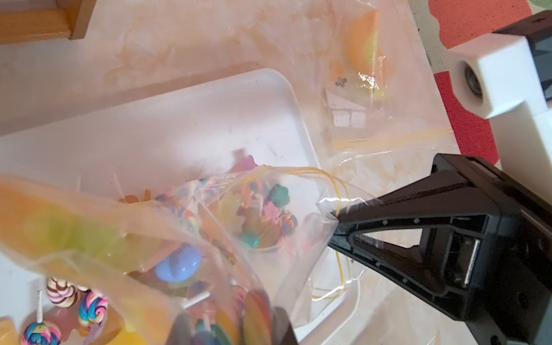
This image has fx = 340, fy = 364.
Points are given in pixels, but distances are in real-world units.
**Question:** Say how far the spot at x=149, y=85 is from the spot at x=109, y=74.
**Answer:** 3.7 cm

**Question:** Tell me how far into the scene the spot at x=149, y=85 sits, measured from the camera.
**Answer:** Maybe 29.2 cm.

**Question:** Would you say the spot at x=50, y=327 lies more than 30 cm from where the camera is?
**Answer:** No.

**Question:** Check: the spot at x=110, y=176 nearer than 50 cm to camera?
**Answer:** Yes.

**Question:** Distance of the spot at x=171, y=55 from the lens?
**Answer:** I'd estimate 30.9 cm.

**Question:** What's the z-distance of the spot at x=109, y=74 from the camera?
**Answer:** 26.9 cm or so.

